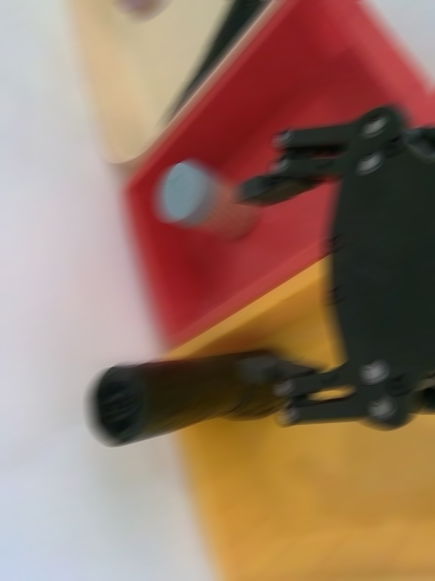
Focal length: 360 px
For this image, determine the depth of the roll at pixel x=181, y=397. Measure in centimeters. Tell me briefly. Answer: 19.8 cm or so.
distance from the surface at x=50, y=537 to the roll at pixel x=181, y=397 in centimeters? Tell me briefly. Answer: approx 10.4 cm
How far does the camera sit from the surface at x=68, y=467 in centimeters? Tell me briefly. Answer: Roughly 21.7 cm.
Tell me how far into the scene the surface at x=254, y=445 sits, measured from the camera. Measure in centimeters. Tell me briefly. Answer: Maybe 31.5 cm.
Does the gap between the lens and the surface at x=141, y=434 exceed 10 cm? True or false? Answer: True.
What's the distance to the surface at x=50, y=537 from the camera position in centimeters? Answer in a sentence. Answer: It's 19.3 cm away.
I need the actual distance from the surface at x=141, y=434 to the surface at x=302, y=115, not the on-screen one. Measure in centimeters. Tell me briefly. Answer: Just about 28.9 cm.
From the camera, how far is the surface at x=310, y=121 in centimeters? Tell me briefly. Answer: Looks like 31.1 cm.
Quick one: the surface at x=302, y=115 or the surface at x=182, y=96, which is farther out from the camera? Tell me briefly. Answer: the surface at x=182, y=96
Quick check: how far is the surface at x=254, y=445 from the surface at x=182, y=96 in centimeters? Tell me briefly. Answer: Best guess: 34.8 cm.
